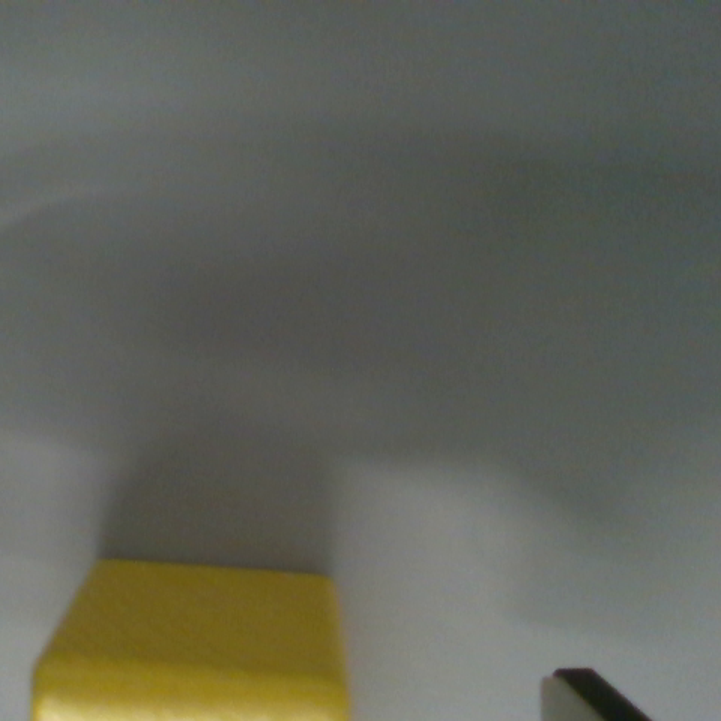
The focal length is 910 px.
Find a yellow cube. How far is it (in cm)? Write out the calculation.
Position in the image: (171, 642)
Endpoints: (51, 640), (340, 640)
Apparent size = 340 - 51 = 289 px
Real size: about 4.2 cm
Distance from the camera = focal length * real size / apparent size = 910 * 4.2 / 289 = 13.2 cm
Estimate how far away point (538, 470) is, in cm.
16.5
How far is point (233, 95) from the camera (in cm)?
15.6
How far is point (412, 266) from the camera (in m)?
0.160
